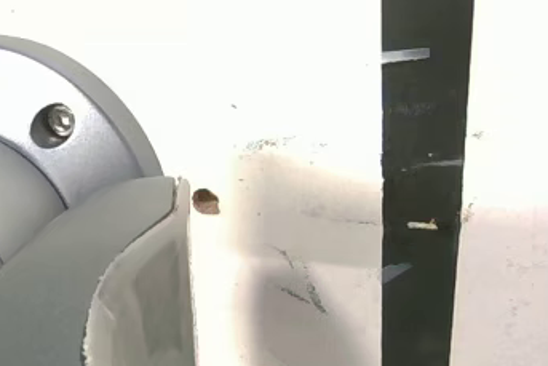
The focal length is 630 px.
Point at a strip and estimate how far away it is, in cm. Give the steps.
Location: (427, 147)
Edges: (381, 144), (464, 148)
Size in pixels = sqrt((464 - 381)**2 + (148 - 144)**2) = 83 px
True size ~ 2.1 cm
Depth = focal length * true size / size in pixels = 630 * 2.1 / 83 = 15.9 cm
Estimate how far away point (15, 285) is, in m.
0.09
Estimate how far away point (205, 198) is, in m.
0.20
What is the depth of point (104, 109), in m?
0.18
